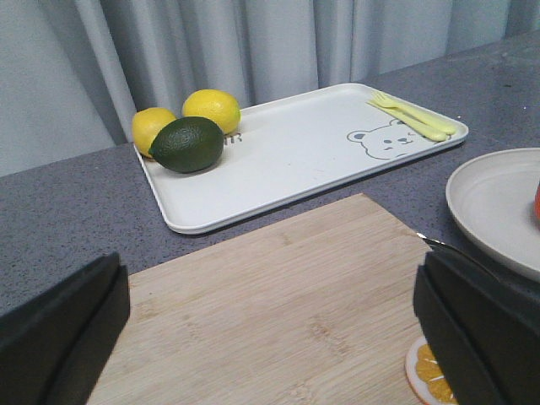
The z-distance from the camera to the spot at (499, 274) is 12 inches.
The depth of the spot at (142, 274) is 13 inches.
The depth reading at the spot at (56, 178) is 21 inches.
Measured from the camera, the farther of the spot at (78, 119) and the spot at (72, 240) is the spot at (78, 119).
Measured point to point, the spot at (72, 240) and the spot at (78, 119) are 9 inches apart.
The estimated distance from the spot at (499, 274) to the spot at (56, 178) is 20 inches.
